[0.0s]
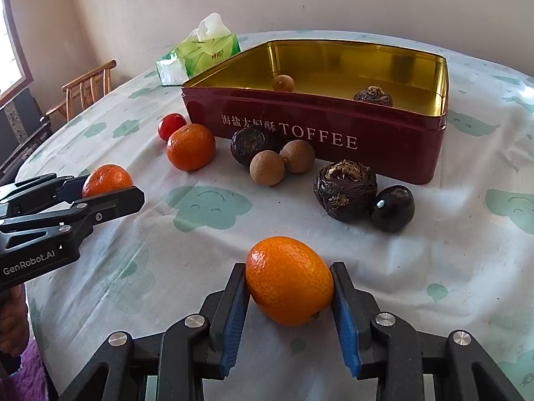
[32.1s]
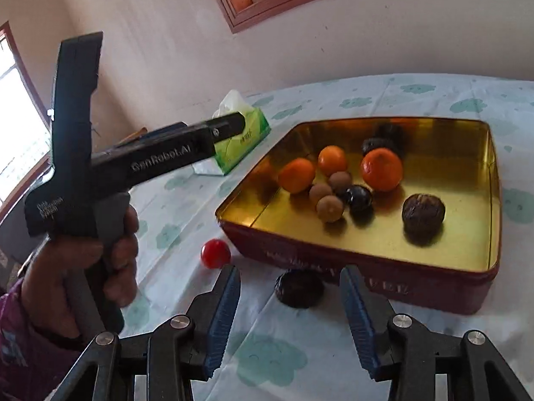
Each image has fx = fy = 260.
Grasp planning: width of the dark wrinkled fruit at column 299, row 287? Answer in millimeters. 37 millimeters
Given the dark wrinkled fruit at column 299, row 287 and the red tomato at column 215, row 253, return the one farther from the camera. the red tomato
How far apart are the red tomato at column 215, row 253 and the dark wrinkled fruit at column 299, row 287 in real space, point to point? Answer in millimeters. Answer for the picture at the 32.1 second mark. 102 millimeters
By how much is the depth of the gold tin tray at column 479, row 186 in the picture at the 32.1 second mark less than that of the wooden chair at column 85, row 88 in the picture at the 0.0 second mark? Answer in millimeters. 741 millimeters
